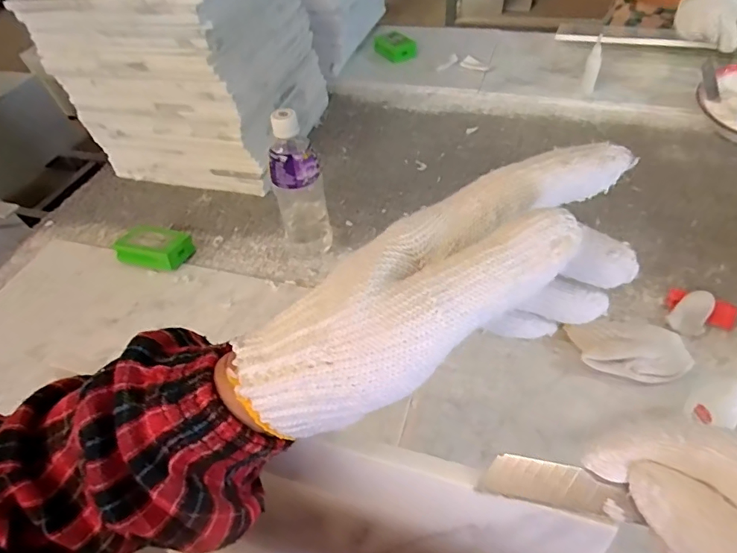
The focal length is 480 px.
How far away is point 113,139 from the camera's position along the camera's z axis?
31.10 inches

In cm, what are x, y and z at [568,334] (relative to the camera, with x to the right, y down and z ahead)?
(22.7, 6.6, 54.7)

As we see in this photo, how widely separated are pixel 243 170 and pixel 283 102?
0.493 feet

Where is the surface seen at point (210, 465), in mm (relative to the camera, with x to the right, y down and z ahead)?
(-63, 76, 192)

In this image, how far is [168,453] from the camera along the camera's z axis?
0.602ft

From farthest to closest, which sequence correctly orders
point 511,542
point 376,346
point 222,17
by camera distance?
1. point 222,17
2. point 511,542
3. point 376,346

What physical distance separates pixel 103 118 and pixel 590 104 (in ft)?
2.788

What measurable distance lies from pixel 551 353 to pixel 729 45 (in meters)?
0.666

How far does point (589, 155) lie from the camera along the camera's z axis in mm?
183

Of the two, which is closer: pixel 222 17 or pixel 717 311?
pixel 717 311

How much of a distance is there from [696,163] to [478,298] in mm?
803

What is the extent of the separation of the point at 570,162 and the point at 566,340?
0.417 m

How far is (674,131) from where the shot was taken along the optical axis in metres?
0.824

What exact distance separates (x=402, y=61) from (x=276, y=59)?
0.352 metres

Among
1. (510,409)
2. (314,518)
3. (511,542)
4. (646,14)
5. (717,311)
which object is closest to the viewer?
(511,542)

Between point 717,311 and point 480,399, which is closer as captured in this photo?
point 480,399

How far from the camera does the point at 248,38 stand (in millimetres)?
716

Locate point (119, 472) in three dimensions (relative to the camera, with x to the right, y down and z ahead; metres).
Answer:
(-0.098, 0.077, 0.188)

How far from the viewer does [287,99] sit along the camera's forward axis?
2.753ft

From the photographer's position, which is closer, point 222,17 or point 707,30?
point 222,17

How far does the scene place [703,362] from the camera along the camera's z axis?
0.530 m

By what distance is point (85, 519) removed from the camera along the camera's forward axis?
0.205 m

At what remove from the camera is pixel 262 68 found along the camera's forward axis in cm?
76.1
